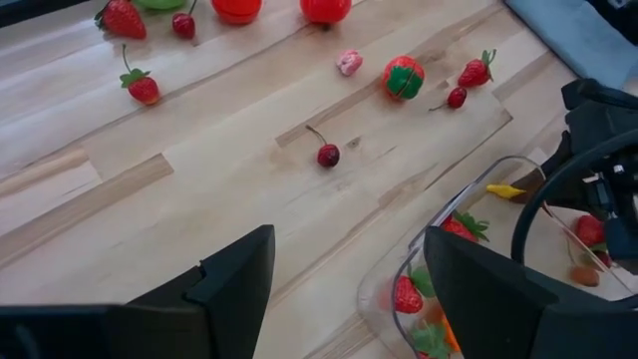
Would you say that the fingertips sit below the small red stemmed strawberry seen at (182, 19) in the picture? Yes.
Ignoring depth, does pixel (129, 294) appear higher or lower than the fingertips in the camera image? Lower.
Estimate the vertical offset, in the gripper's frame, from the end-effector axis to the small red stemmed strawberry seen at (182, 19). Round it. Up: 10 centimeters.
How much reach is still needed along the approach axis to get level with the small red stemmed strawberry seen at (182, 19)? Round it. 26 centimeters.
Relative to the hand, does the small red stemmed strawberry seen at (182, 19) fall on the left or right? Left.
